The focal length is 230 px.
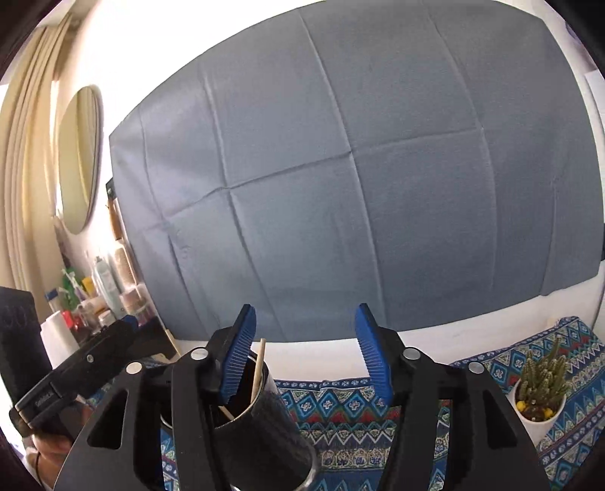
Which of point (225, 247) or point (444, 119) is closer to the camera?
point (444, 119)

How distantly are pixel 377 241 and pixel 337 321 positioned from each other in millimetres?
159

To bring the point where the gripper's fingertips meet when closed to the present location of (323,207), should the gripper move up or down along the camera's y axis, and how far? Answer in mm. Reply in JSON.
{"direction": "up", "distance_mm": 101}

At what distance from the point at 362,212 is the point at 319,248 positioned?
3.34 inches

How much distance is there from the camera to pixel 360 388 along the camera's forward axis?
284 mm

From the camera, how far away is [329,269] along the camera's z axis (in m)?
0.36

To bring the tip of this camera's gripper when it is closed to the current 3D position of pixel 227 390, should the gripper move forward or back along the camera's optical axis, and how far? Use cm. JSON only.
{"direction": "back", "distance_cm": 6.0}

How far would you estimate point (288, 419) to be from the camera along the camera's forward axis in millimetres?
162

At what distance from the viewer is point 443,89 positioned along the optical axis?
9.02 inches

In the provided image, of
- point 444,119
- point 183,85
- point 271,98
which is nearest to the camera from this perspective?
point 444,119

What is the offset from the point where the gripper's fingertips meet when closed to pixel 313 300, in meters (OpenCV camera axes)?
(0.020, 0.046, 0.260)

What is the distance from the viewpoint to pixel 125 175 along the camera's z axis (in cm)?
44.1

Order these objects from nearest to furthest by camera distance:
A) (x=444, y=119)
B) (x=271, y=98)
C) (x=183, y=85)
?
1. (x=444, y=119)
2. (x=271, y=98)
3. (x=183, y=85)

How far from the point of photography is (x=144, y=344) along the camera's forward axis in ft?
1.63

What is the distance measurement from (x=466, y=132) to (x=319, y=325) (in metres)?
0.40

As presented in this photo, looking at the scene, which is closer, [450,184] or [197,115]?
[450,184]

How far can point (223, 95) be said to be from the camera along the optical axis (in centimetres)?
32.1

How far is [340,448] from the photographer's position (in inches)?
7.73

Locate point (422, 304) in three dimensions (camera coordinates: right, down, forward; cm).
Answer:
(19.9, 8.6, 33.7)

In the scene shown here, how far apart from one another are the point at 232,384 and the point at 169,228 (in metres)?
0.45

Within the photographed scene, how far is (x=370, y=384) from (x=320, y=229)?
0.24 metres

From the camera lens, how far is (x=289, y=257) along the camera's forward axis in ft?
1.23

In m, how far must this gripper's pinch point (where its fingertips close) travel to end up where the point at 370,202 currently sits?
0.23

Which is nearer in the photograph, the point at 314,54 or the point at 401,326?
the point at 314,54

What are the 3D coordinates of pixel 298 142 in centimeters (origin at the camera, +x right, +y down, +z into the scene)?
(-0.4, -16.0, 31.6)

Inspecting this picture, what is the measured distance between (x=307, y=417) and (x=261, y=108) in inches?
18.12

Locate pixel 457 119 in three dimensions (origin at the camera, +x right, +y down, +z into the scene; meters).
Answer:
(0.224, -0.190, 0.238)
